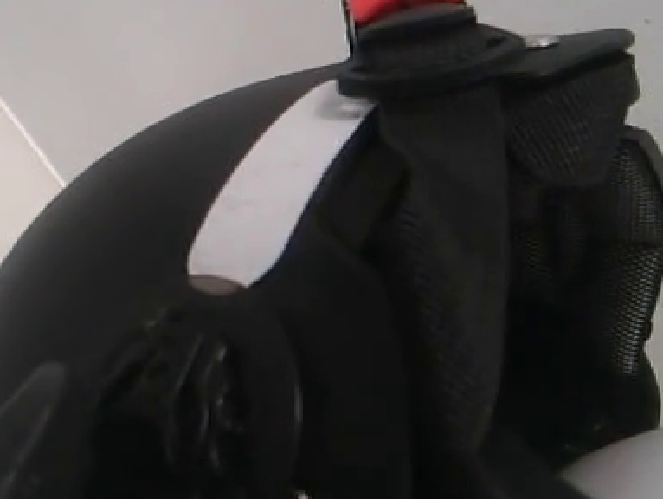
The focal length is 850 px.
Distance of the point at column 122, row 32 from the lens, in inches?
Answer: Approx. 22.2 in
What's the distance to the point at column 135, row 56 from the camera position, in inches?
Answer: Approx. 22.3 in
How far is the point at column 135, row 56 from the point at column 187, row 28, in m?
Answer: Approx. 0.045 m
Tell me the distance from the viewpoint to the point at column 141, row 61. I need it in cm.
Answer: Approx. 56.7 cm
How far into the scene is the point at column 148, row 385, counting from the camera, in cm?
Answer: Approx. 9.1 cm
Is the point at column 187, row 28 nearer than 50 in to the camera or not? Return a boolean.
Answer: True
